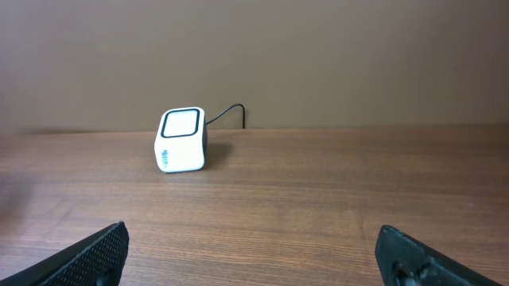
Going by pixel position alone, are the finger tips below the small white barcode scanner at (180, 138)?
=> yes
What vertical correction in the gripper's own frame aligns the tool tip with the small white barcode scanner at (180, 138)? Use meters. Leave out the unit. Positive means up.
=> -0.119
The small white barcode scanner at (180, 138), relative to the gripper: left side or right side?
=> left
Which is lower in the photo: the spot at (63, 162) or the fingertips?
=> the fingertips
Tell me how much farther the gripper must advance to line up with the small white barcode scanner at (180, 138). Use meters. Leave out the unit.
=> 0.359
